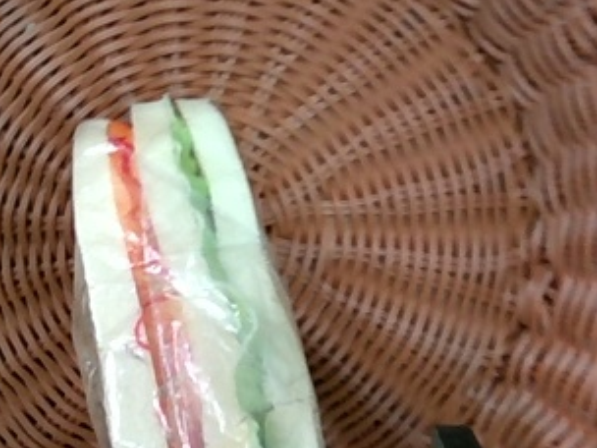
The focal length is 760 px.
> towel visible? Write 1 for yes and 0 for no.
0
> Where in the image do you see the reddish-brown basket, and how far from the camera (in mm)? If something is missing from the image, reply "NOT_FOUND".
x=470, y=10, 251 millimeters
